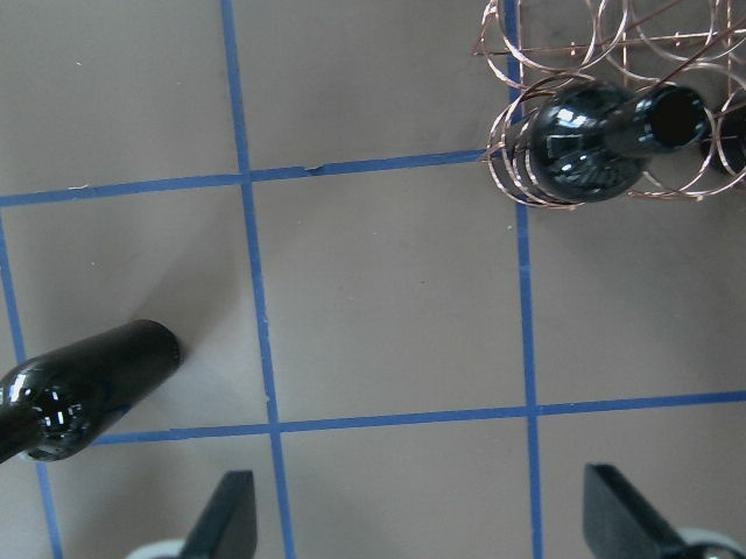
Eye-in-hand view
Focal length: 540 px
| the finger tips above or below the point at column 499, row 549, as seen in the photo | above |
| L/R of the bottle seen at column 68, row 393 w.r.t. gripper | left |
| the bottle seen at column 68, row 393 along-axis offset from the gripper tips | 7 inches |
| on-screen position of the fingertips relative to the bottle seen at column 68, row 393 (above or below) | below |
